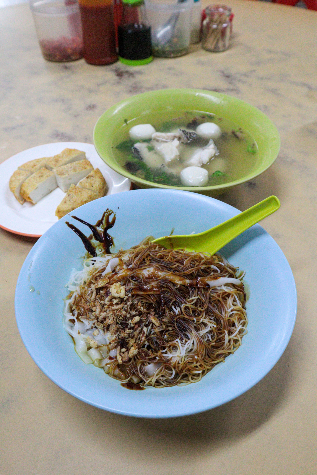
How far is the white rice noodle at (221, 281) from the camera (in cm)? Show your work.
Edges: (207, 283), (239, 280)
True span across the line of sight ≈ 2.7 cm
Span in pixels = √((239 - 207)² + (283 - 280)²) = 32 px
Focal length ≈ 380 px
Distance from the camera = focal length × true span / span in pixels = 380 × 2.7 / 32 = 32.1 cm
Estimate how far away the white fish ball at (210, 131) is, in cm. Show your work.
Edges: (195, 130), (221, 132)
True span across the line of sight ≈ 3.2 cm
Span in pixels = √((221 - 195)² + (132 - 130)²) = 26 px
Distance from the camera = focal length × true span / span in pixels = 380 × 3.2 / 26 = 46.8 cm
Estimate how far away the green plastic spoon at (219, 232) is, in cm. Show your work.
Edges: (154, 243), (277, 197)
True span across the line of sight ≈ 11.1 cm
Span in pixels = √((277 - 154)² + (243 - 197)²) = 131 px
Distance from the camera = focal length × true span / span in pixels = 380 × 11.1 / 131 = 32.2 cm
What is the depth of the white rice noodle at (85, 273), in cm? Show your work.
Edges: (66, 288), (110, 255)
True span across the line of sight ≈ 4.8 cm
Span in pixels = √((110 - 66)² + (288 - 255)²) = 55 px
Distance from the camera = focal length × true span / span in pixels = 380 × 4.8 / 55 = 33.2 cm
